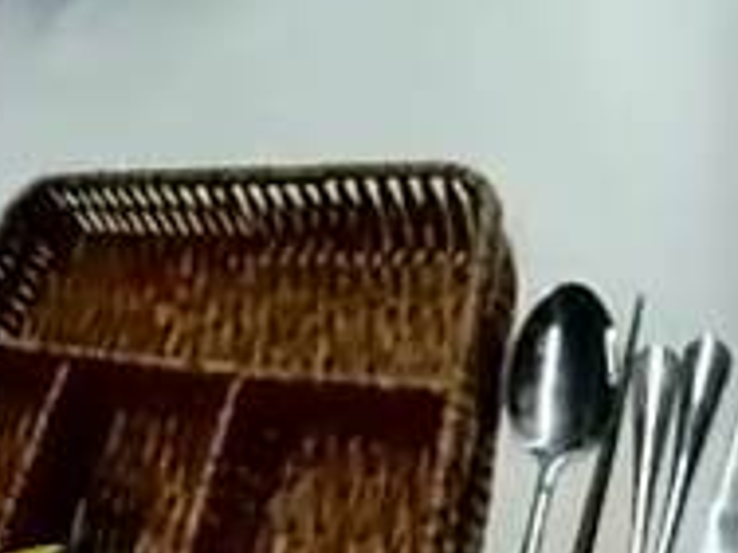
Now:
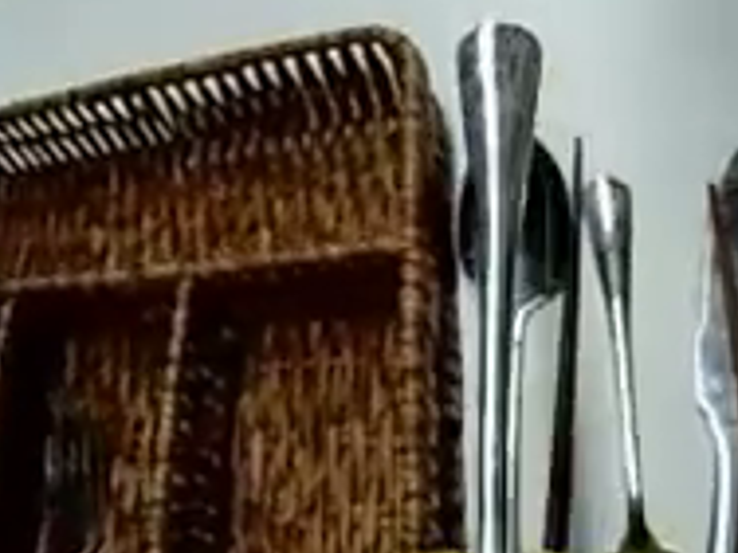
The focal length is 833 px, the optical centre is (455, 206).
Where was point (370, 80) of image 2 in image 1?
[447, 213]
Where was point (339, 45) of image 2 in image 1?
[421, 175]
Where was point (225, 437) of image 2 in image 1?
[251, 532]
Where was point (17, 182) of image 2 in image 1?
[94, 244]
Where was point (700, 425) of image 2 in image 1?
out of view
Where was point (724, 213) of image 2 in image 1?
out of view
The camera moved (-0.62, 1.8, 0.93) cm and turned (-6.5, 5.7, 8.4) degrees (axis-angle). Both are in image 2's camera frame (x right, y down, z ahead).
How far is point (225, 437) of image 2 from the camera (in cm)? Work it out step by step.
In image 1: (251, 532)
Lens distortion: too large to triangulate
Depth by eye ≈ 27.9 cm
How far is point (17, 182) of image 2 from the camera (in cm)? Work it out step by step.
In image 1: (94, 244)
Lens distortion: too large to triangulate
Depth by eye ≈ 38.1 cm
